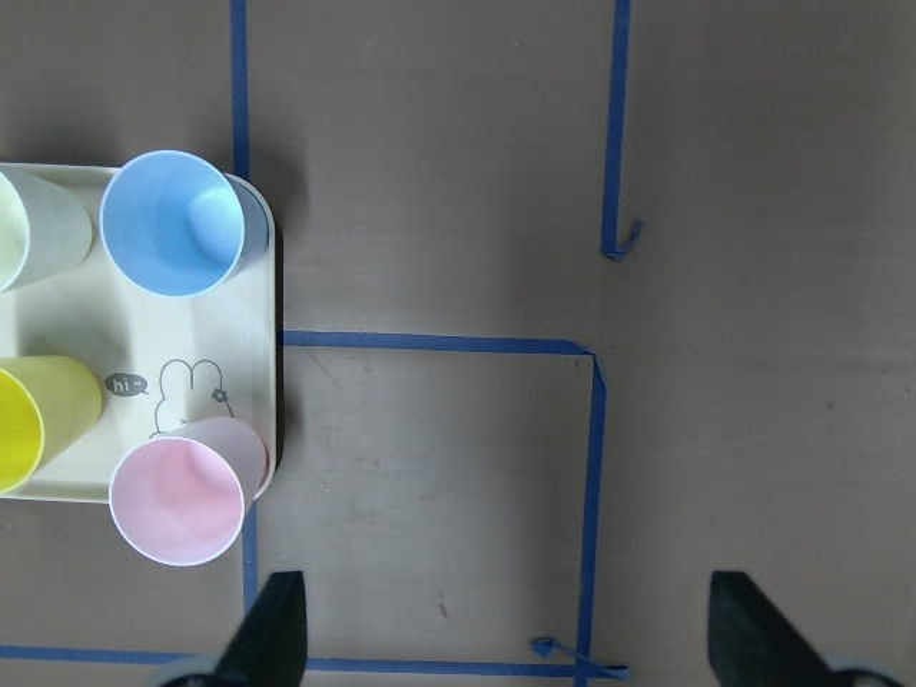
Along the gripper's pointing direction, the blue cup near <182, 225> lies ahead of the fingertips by 0.28 m.
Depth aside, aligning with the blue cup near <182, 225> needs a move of 0.19 m left and 0.10 m up.
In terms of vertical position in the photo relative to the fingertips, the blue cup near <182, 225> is further up.
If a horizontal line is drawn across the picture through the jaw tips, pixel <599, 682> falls below it.
